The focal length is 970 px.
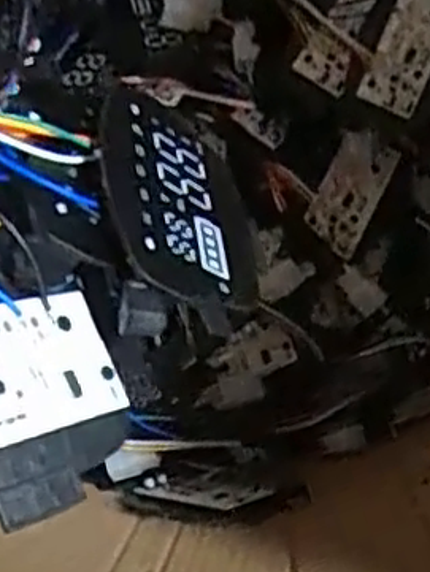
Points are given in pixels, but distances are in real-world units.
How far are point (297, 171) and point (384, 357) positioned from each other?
0.432 ft

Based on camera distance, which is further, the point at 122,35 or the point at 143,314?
the point at 122,35

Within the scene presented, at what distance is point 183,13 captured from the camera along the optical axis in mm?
644

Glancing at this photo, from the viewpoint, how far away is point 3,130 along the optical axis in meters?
0.316

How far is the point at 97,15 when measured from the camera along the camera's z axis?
663 mm

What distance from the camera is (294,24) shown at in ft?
1.972

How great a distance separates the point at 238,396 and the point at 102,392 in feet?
1.066

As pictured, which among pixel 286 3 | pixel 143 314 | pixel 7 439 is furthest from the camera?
pixel 286 3

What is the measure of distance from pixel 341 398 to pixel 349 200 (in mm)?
127

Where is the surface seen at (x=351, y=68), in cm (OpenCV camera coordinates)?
(8.2, -13.0, 58.6)

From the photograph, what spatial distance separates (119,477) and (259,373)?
0.108m

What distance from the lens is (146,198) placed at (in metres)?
0.317

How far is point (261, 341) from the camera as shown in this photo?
0.611 m

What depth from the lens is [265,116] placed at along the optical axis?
1.995 feet

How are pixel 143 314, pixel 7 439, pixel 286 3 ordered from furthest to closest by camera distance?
pixel 286 3 → pixel 143 314 → pixel 7 439

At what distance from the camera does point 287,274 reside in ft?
1.965

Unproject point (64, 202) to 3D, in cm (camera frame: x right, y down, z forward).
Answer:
(-4.6, -2.5, 30.6)

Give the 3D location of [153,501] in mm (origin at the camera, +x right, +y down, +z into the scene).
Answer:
(-35, 123, 550)

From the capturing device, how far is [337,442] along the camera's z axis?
0.619 m

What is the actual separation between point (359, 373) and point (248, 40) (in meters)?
0.222

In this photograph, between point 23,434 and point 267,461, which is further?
point 267,461

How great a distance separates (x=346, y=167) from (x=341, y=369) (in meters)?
0.129
